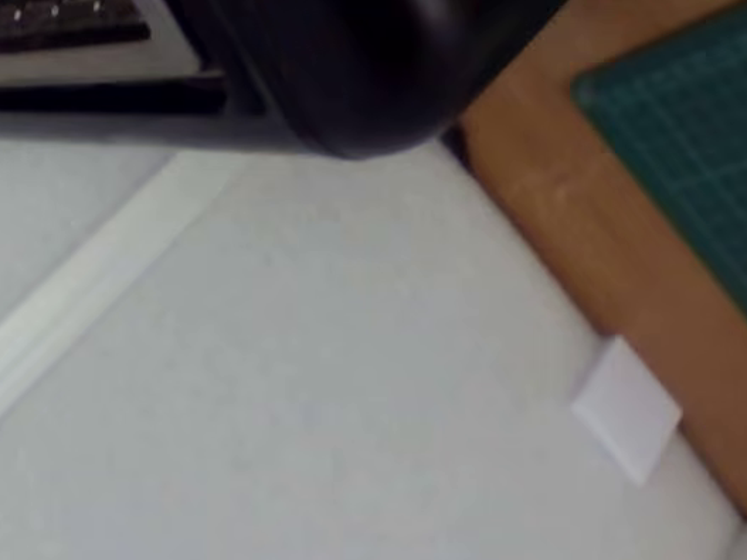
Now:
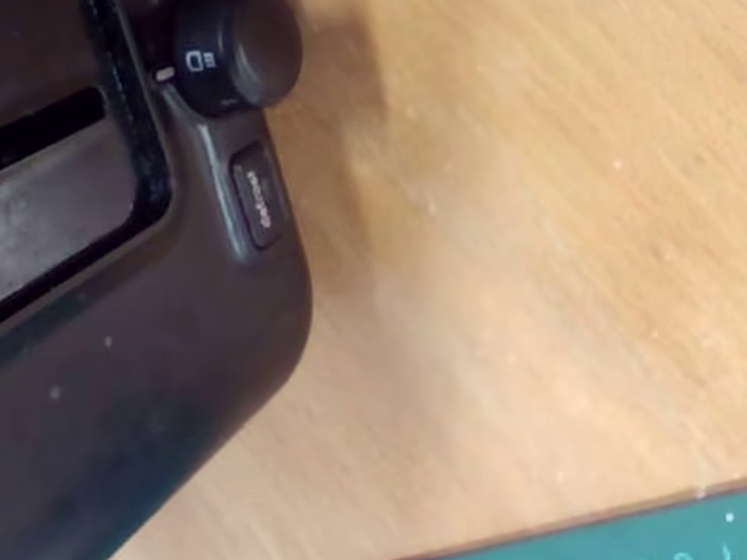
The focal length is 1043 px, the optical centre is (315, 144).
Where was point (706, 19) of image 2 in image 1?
out of view
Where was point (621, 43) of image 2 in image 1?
out of view
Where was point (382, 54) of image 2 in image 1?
out of view
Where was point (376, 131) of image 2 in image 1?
out of view
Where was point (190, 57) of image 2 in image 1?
out of view
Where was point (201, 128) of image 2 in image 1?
out of view
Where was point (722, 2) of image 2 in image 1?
out of view
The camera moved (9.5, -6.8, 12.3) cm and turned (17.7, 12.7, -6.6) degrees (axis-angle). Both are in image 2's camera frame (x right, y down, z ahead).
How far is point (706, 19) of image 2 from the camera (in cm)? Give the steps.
In image 1: out of view, so can't triangulate
Depth by eye ≈ 27.8 cm
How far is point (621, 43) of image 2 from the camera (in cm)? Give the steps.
In image 1: out of view, so can't triangulate
Depth by eye ≈ 29.1 cm
